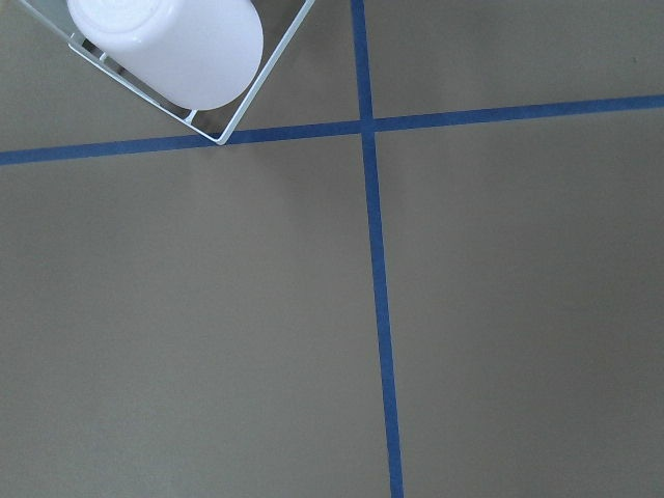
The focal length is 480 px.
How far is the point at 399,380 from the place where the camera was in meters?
0.38

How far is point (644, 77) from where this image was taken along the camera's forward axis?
0.37m

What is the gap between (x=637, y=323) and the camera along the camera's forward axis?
1.232 feet

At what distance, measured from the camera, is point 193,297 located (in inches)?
14.86

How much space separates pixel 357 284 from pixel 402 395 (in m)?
0.09

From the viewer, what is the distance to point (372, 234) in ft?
1.23

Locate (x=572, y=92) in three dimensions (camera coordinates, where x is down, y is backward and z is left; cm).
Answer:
(-12.2, -37.0, -18.4)

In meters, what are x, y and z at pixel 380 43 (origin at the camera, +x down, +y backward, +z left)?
(-0.160, -0.370, -0.037)

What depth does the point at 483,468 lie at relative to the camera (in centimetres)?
38.0

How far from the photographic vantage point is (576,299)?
14.77 inches

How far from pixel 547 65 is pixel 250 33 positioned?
0.24 meters

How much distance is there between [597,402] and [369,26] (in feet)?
1.12

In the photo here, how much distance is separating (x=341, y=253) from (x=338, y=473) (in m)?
0.17

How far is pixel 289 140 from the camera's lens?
373 mm

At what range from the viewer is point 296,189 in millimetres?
374

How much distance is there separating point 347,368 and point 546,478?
0.591ft

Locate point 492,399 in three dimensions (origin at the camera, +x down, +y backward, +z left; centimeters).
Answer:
(11.6, -37.8, -12.5)

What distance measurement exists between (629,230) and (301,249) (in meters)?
0.25
